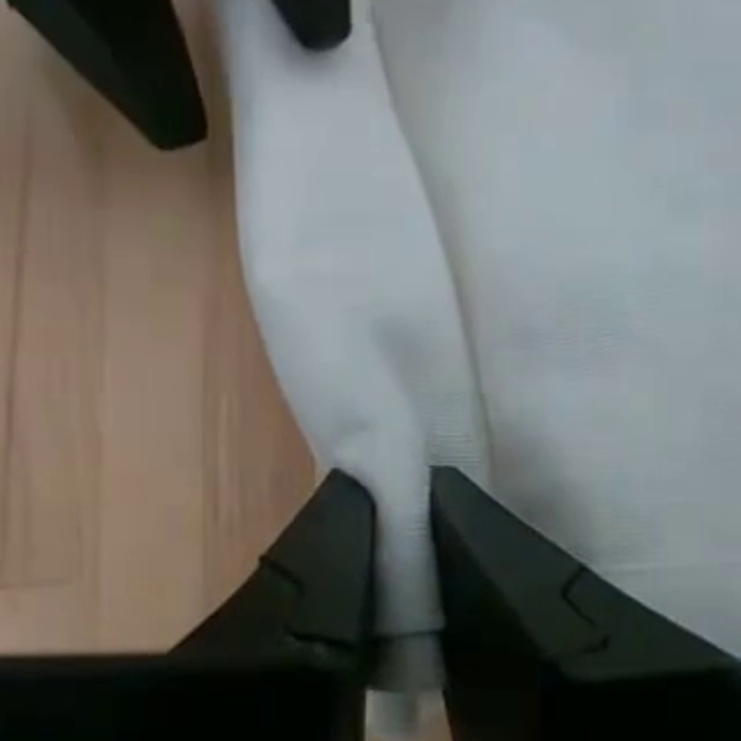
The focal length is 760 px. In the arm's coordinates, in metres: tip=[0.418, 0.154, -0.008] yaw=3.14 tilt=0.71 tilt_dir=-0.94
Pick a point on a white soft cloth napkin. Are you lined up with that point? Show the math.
White soft cloth napkin: pixel (654, 195)
Going straight down, the gripper lands at: (408, 496)
Offset right in the picture ≈ 0.036 m
Offset up in the picture ≈ 0.040 m
Picture right, in the arm's axes = (cos(yaw), sin(yaw)) = (cos(3.14), sin(3.14)) = (-1.000, 0.002)
Picture up, in the arm's axes = (-sin(yaw), cos(yaw)) = (-0.002, -1.000)
Move = offset right * picture right + offset up * picture up = 0.036 * (-1.000, 0.002) + 0.040 * (-0.002, -1.000) = (-0.036, -0.040) m
Goal = tip + move = (0.418, 0.154) + (-0.036, -0.040) = (0.382, 0.114) m
Distance to move = sqrt((-0.036)^2 + (-0.040)^2) = 0.054 m
Lined up (within 0.02 m)? 0.054 >= 0.02, so no
